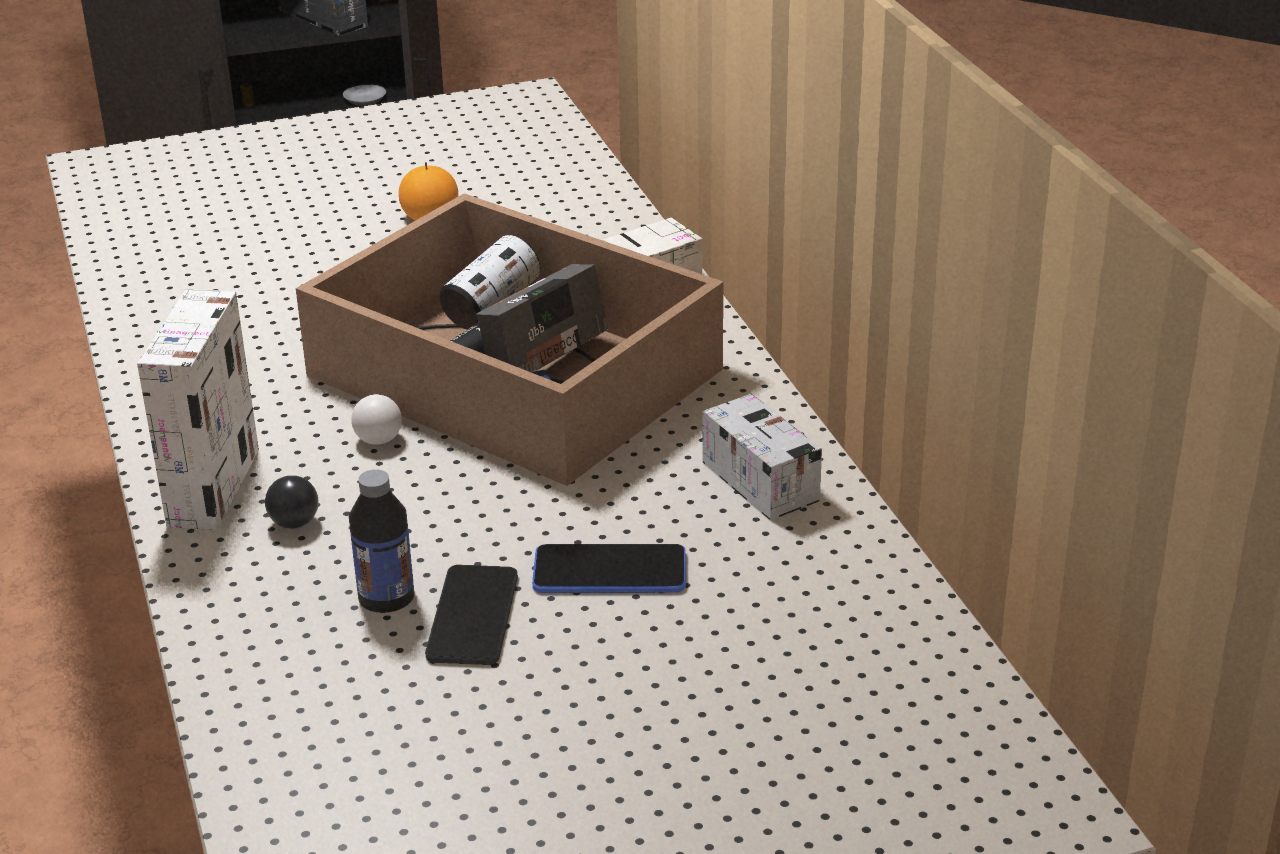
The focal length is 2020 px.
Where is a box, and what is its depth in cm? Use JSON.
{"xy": [762, 456], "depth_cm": 213.7}
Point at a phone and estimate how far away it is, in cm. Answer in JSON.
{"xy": [472, 615], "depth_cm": 201.9}
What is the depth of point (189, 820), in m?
2.74
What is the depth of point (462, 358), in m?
2.23
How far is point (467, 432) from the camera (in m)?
2.28
